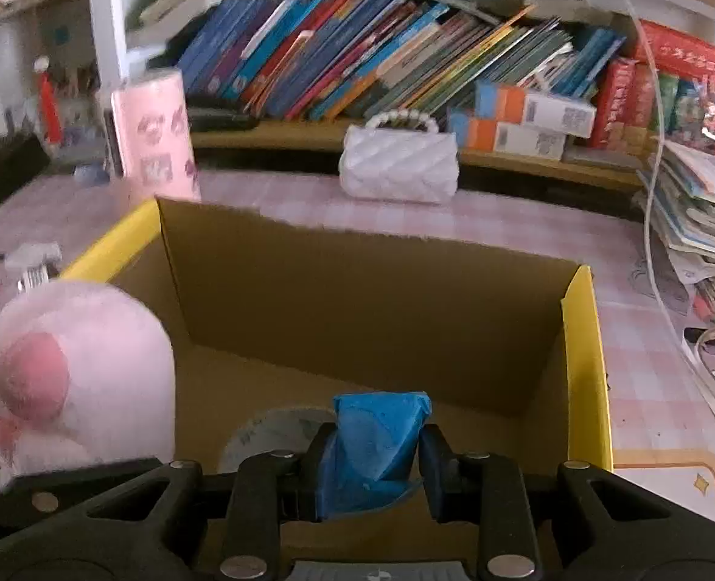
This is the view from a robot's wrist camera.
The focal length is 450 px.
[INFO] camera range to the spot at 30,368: 8.6 centimeters
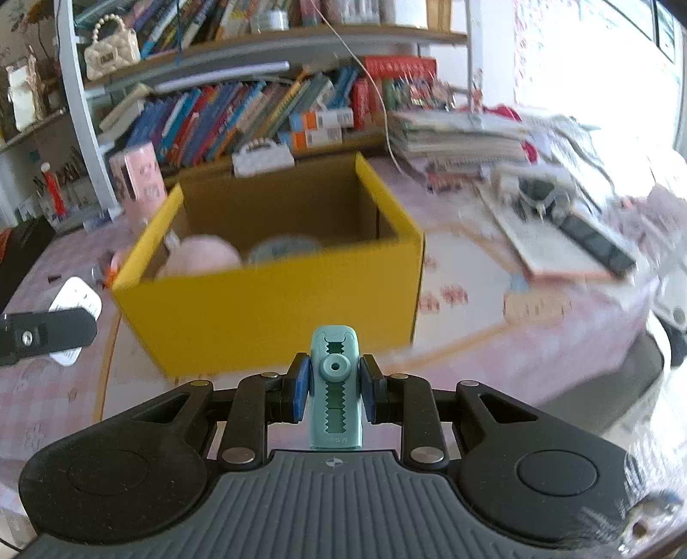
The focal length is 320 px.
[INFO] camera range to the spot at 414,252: 22.0 centimeters
